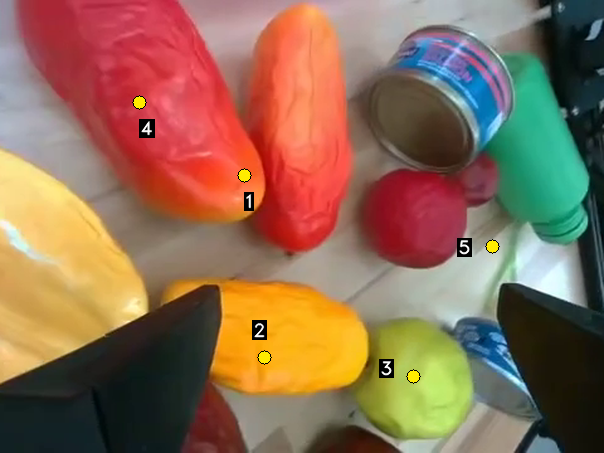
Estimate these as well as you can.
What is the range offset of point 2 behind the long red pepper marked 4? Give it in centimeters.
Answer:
Roughly 3.8 cm farther from the camera.
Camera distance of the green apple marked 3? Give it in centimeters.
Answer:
The green apple marked 3 sits about 22.8 cm away.
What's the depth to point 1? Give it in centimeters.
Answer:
16.9 cm, roughly.
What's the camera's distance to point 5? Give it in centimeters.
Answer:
Point 5 sits about 37.8 cm away.
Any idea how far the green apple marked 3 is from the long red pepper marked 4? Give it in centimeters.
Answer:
approx 19.5 cm
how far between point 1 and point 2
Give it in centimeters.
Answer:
It's about 8.4 cm.
